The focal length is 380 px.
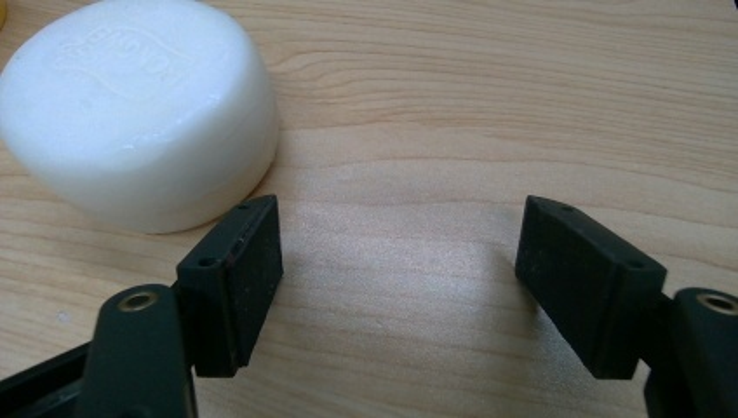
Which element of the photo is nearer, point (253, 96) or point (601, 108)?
point (253, 96)

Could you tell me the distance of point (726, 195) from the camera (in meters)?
0.118

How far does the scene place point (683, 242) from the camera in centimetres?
11.0

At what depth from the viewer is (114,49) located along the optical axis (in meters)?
0.095

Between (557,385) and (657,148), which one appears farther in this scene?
(657,148)

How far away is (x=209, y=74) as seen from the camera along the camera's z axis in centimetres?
9.1

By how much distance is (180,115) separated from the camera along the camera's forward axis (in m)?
0.086

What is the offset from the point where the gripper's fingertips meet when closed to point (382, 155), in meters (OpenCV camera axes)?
(-0.004, -0.024, 0.012)

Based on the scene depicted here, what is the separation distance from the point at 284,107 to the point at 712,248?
0.462ft

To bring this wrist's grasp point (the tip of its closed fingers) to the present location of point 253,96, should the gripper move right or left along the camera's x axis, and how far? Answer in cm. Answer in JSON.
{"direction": "left", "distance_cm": 3.8}

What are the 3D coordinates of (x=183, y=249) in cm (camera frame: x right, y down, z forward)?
(-5.3, 1.2, 10.9)

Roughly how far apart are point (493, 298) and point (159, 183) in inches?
3.49

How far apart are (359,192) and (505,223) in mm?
45

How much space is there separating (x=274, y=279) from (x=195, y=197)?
0.092 ft

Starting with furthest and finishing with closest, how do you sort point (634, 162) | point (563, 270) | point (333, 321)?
point (634, 162) → point (333, 321) → point (563, 270)

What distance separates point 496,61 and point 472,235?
7.7 centimetres

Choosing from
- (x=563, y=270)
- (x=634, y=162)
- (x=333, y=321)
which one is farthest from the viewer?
(x=634, y=162)

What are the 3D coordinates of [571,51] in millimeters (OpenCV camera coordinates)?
(81, -63, 150)

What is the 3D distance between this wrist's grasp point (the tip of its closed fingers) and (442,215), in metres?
0.015

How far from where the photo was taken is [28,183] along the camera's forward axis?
0.391ft

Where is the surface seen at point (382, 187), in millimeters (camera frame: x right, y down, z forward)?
(4, -7, 119)

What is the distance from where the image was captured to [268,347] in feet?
0.315

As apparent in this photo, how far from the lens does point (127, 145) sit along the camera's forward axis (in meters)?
0.083

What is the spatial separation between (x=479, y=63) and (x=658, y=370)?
11.8 centimetres

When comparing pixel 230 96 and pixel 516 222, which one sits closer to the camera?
pixel 230 96

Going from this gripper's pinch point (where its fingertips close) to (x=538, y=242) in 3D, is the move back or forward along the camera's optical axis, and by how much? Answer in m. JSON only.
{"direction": "back", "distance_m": 0.028}

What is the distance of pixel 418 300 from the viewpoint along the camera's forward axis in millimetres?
102
